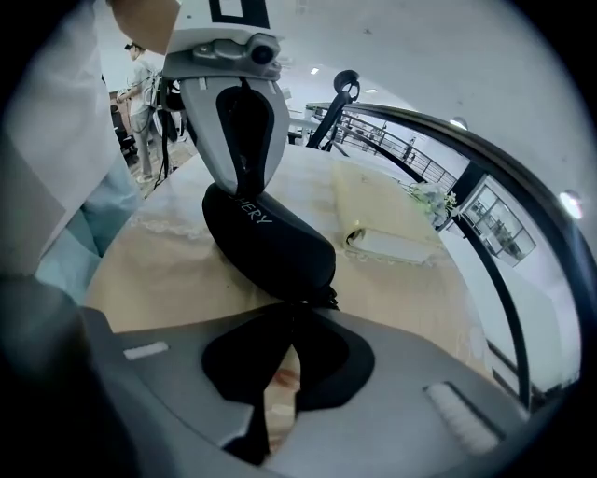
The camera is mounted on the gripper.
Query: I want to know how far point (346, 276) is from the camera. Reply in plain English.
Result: Point (346, 276) is at a depth of 142 mm.
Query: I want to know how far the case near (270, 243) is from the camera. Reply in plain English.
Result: The case near (270, 243) is at a depth of 91 mm.
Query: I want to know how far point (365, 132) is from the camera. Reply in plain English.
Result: Point (365, 132) is at a depth of 3652 mm.
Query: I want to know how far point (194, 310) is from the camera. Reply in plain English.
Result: Point (194, 310) is at a depth of 90 mm.
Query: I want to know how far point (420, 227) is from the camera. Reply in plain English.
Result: Point (420, 227) is at a depth of 162 mm.
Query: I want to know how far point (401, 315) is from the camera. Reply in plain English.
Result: Point (401, 315) is at a depth of 121 mm.
